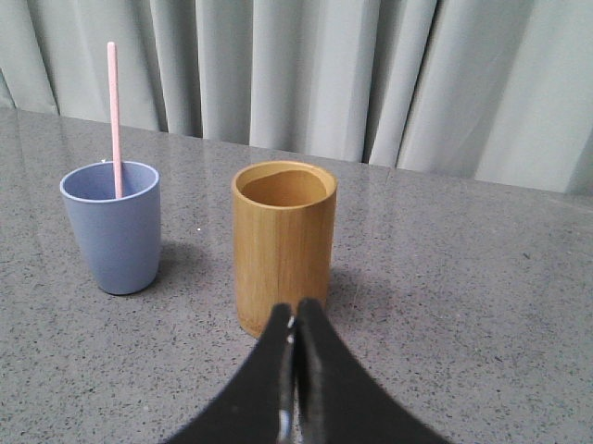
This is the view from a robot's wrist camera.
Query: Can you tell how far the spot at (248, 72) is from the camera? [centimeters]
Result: 73.9 cm from the camera.
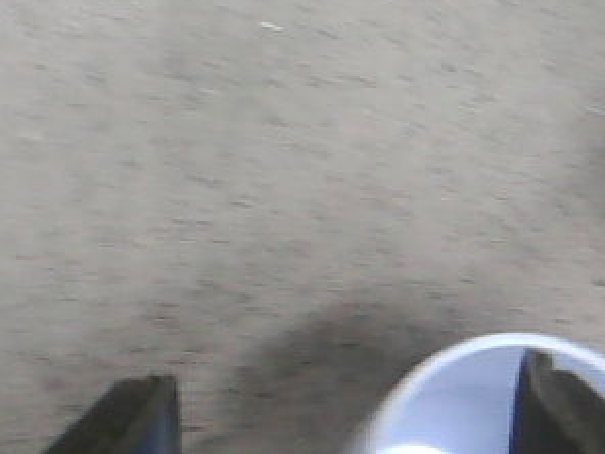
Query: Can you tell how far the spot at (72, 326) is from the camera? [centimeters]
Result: 31.6 cm from the camera.
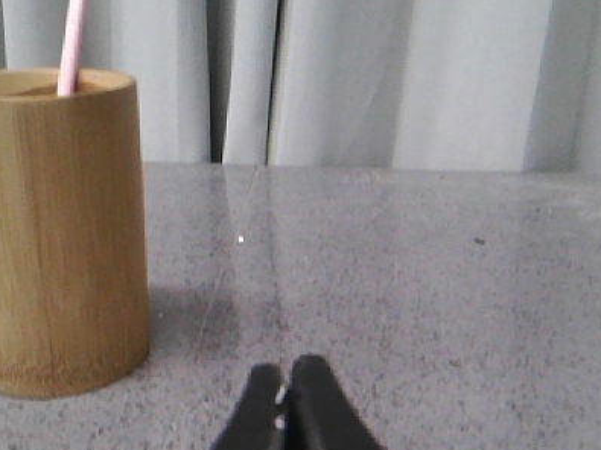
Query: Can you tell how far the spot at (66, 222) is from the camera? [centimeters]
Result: 28.9 cm from the camera.
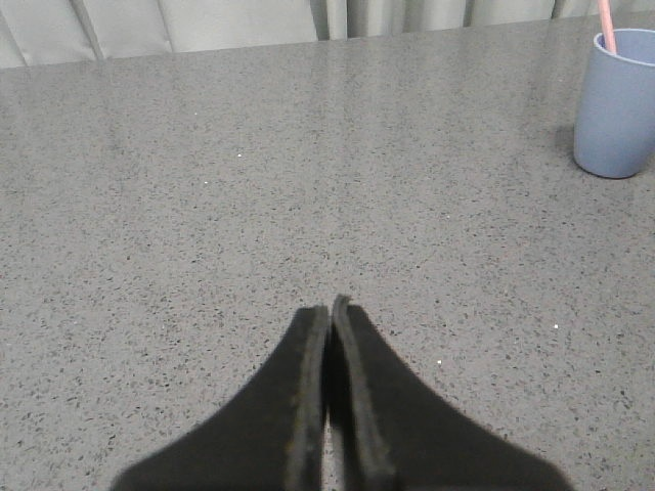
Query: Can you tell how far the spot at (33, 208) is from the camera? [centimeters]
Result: 41.6 cm from the camera.
